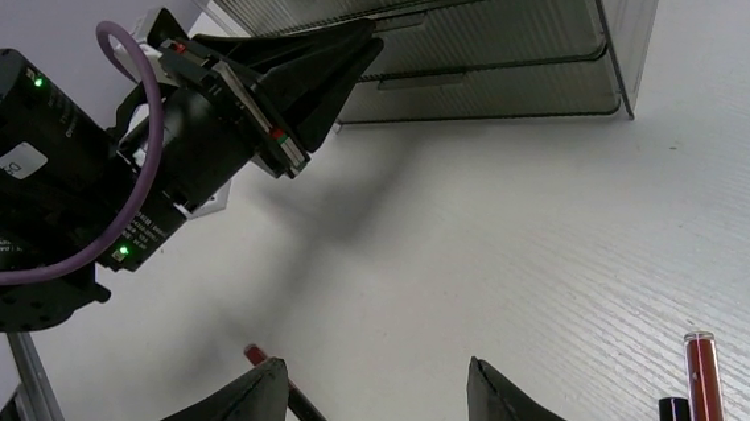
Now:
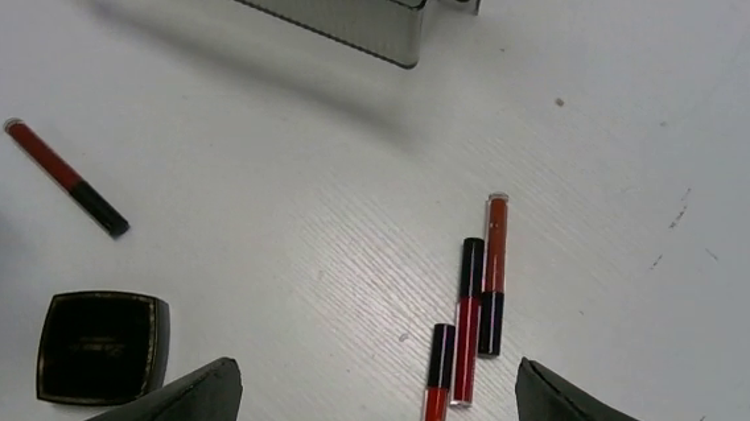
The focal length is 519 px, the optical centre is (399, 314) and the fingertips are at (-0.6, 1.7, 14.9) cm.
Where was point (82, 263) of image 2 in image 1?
out of view
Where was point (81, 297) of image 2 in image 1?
out of view
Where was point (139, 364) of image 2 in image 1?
out of view
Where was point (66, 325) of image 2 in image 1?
out of view
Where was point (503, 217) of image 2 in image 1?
[708, 362]
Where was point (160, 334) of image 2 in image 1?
out of view
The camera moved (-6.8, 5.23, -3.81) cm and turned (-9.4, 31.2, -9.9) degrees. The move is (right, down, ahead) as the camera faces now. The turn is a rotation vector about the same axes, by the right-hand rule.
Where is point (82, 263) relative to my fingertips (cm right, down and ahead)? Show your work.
Same point in image 1: out of view, so can't triangulate
Depth ≈ 32.1 cm
Right of the camera ≈ -19.8 cm
Down from the camera ≈ -3.2 cm
From the fingertips = (right, down, depth) − fingertips = (-19.8, -3.2, 32.1) − (-0.6, 1.7, 14.9) = (-19.2, -4.9, 17.2) cm
Is that point where the fingertips would close? no
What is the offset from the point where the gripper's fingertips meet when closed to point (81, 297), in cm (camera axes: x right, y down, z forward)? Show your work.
Same point in image 1: out of view, so can't triangulate
Depth ≈ 29.9 cm
Right of the camera ≈ -18.5 cm
Down from the camera ≈ -1.0 cm
From the fingertips = (right, down, depth) − fingertips = (-18.5, -1.0, 29.9) − (-0.6, 1.7, 14.9) = (-17.9, -2.7, 15.0) cm
Is that point where the fingertips would close? no
